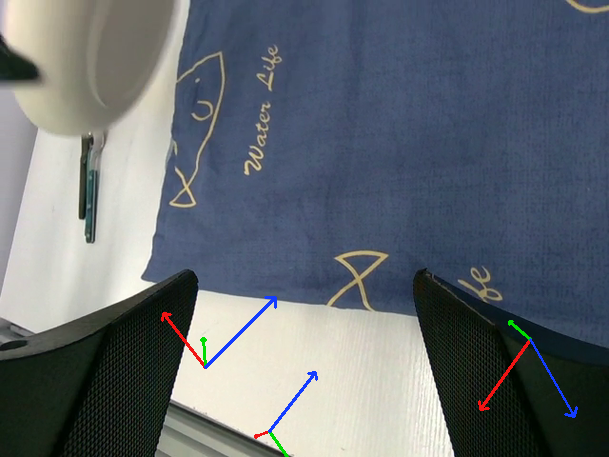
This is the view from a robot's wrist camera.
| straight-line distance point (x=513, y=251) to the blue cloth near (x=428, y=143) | 11 cm. |
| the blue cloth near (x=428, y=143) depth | 32 cm. |
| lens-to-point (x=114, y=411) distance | 9 cm. |
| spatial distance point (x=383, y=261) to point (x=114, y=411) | 27 cm. |
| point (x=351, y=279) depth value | 34 cm. |
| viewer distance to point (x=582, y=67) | 27 cm. |
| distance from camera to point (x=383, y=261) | 33 cm. |
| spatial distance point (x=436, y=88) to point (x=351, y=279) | 19 cm. |
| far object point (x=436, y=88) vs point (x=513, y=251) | Point (x=436, y=88). |
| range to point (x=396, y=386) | 31 cm. |
